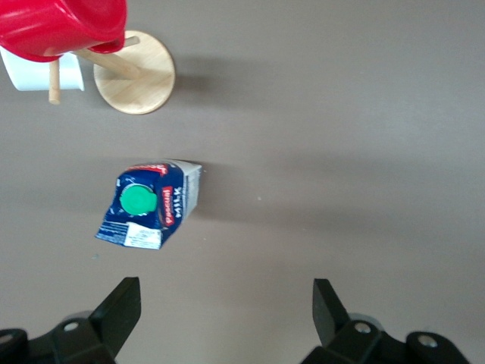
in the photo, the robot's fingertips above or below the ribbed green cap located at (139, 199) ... Below.
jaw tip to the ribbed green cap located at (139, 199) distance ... 7.0 inches.
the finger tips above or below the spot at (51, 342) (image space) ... Above.
